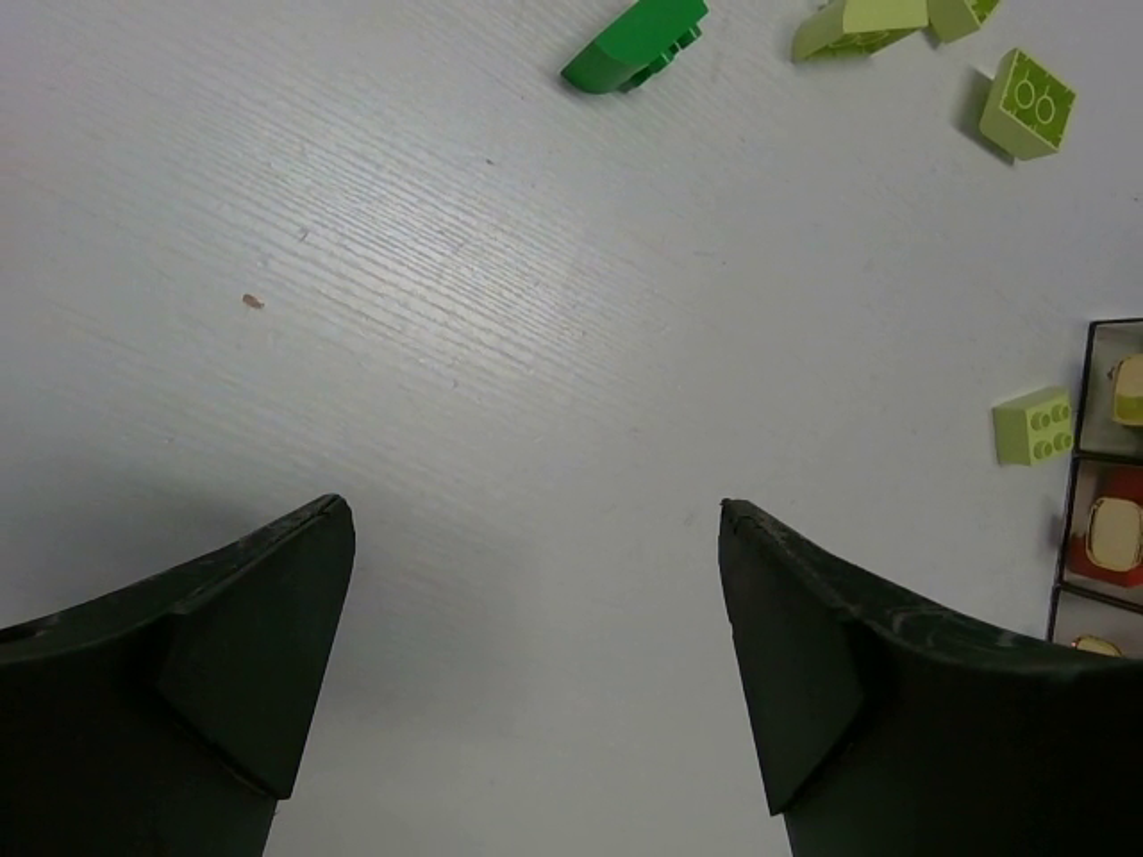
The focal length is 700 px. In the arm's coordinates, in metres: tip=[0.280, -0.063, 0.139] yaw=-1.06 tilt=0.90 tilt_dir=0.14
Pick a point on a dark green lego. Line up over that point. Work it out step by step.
Dark green lego: pixel (634, 43)
Spot straight below the gripper: (408, 458)
Offset right in the image: about 0.074 m
Offset up in the image: about 0.150 m
Image right, in the arm's axes = (cos(yaw), sin(yaw)) = (cos(-1.06), sin(-1.06)) = (0.489, -0.872)
Image up, in the arm's axes = (-sin(yaw), cos(yaw)) = (0.872, 0.489)
Move = offset right * image right + offset up * image up = 0.074 * (0.489, -0.872) + 0.150 * (0.872, 0.489) = (0.167, 0.009) m
Target = tip + move = (0.280, -0.063) + (0.167, 0.009) = (0.447, -0.054) m
Length of the move = sqrt(0.167^2 + 0.009^2) = 0.167 m
Lined up to begin with (within 0.02 m)? 0.167 >= 0.02, so no
